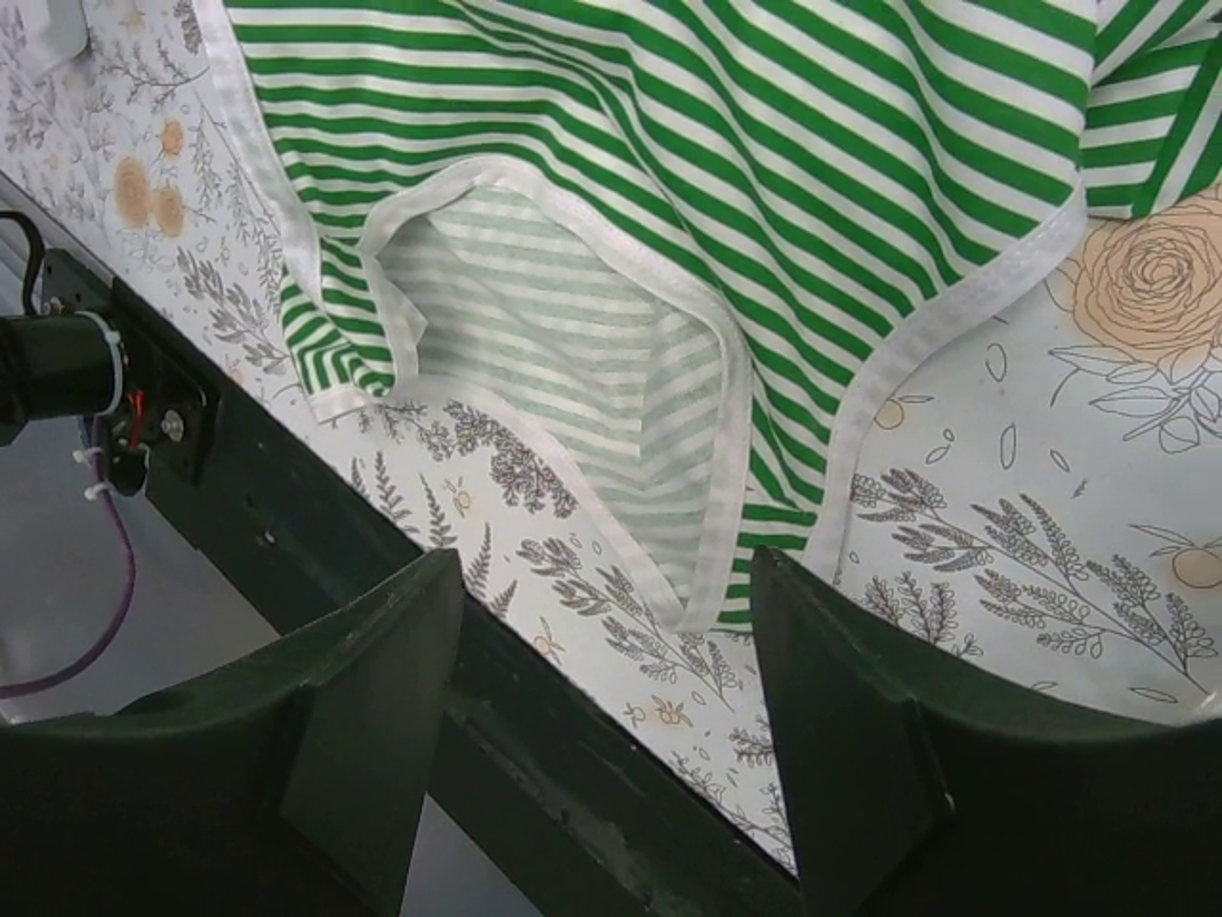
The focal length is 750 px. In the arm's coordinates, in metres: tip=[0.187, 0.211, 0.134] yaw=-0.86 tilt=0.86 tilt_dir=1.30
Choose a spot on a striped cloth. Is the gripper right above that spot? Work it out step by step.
Striped cloth: pixel (804, 190)
Going straight down, the gripper lands at: (784, 477)
Gap right in the image ≈ 0.004 m
Gap up in the image ≈ 0.083 m
Image right, in the arm's axes = (cos(yaw), sin(yaw)) = (cos(-0.86), sin(-0.86)) = (0.652, -0.758)
Image up, in the arm's axes = (-sin(yaw), cos(yaw)) = (0.758, 0.652)
Move = gap right × image right + gap up × image up = 0.004 × (0.652, -0.758) + 0.083 × (0.758, 0.652) = (0.066, 0.051) m
New position = tip + move = (0.187, 0.211) + (0.066, 0.051) = (0.253, 0.262) m
Length of the move = √(0.066² + 0.051²) = 0.083 m
Lined up (within 0.02 m)? 0.083 ≥ 0.02, so no
